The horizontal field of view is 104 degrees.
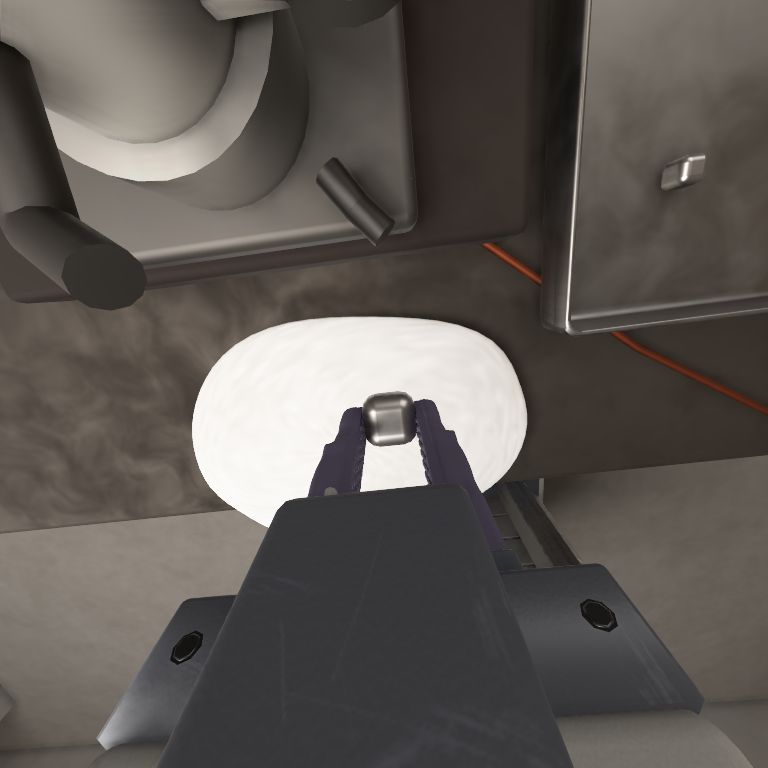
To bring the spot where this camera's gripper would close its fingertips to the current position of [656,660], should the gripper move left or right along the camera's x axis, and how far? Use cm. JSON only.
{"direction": "right", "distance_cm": 3.4}

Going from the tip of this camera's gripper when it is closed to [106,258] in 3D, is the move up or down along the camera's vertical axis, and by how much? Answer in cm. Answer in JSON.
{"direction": "up", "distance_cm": 4.7}

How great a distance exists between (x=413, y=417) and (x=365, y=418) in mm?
25

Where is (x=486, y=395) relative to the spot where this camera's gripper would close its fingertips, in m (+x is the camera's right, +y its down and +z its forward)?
(0.097, -0.007, 0.124)

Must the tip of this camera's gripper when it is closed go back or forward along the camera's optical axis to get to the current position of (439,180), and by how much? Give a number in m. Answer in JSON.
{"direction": "forward", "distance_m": 0.029}

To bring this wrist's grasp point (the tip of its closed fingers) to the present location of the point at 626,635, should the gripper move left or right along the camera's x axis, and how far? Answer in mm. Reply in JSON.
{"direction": "right", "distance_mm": 32}

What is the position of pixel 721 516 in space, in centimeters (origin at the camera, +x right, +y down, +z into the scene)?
(138.6, 54.4, 122.7)

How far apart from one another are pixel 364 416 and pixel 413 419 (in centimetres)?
2.5

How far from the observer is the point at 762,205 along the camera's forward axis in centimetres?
24.4

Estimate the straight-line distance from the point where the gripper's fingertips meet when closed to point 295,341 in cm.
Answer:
15.9

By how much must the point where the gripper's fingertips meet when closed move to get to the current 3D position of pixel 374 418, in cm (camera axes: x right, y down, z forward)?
(-0.8, -0.1, -1.8)

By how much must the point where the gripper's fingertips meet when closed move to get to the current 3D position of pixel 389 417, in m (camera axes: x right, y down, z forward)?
(-0.001, -0.002, -0.018)

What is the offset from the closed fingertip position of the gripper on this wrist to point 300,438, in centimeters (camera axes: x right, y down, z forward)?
(-8.9, 3.8, 14.0)

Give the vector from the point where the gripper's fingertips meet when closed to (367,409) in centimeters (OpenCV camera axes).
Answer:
(-1.2, -0.6, -1.7)

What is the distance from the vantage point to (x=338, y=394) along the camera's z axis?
29.4 cm

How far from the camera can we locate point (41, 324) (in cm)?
28.8

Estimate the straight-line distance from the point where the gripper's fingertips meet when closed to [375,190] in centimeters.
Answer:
13.1

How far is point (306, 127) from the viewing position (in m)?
0.163

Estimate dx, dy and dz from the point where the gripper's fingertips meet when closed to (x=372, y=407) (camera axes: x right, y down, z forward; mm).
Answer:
(-9, -7, -18)

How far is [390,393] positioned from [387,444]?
0.086 feet
